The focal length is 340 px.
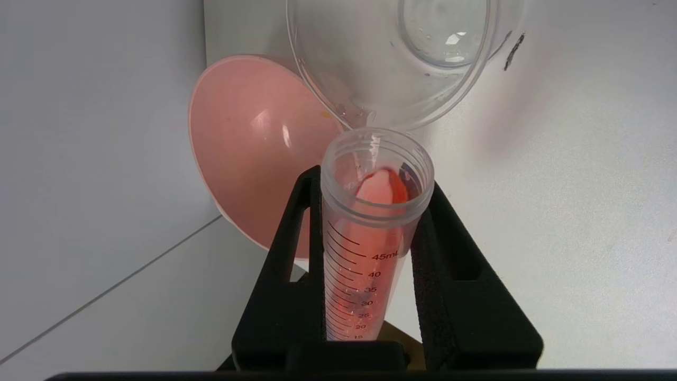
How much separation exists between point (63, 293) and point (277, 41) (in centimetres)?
28.9

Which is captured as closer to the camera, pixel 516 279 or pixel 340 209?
pixel 340 209

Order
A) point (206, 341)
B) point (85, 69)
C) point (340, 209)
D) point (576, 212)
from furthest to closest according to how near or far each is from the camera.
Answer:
point (206, 341), point (85, 69), point (576, 212), point (340, 209)

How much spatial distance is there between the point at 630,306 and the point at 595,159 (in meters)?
0.108

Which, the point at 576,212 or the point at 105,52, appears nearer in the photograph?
the point at 576,212

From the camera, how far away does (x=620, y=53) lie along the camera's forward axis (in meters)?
0.172

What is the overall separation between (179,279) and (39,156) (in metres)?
0.244

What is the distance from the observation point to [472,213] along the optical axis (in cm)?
25.6

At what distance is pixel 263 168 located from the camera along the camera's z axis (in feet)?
0.991

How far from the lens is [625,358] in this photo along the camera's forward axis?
24.2 centimetres

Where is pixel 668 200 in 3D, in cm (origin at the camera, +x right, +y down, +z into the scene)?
(18.6, 0.7, 18.9)

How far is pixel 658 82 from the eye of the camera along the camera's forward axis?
6.69 inches

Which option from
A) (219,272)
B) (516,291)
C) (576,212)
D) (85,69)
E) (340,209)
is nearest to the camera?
(340,209)

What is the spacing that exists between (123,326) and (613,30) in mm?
497

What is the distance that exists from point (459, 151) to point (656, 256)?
0.428 feet

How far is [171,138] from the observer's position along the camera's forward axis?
0.330 meters

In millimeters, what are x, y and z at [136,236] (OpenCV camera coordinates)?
(-202, 49, 344)

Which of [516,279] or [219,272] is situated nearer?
[516,279]

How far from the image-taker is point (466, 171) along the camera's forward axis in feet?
0.801

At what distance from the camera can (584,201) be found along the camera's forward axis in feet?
0.694

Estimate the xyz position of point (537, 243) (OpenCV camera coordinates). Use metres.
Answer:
(0.143, 0.039, 0.240)

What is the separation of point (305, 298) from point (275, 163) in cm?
23.7

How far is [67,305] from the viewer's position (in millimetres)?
308
